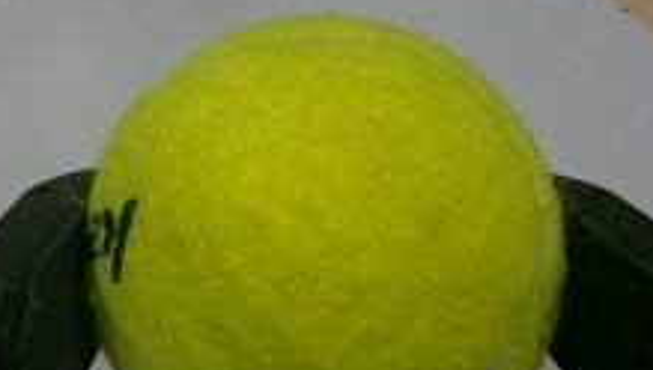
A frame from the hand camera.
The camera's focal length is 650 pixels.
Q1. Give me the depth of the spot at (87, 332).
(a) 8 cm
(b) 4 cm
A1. (a)

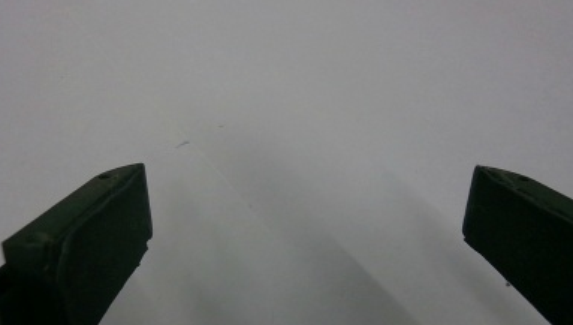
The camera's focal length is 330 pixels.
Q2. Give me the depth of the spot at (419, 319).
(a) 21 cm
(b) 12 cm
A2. (b)

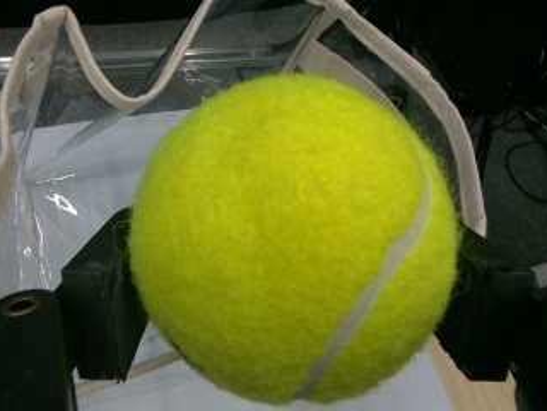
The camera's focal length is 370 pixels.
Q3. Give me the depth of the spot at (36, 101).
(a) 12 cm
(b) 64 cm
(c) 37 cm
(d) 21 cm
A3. (d)

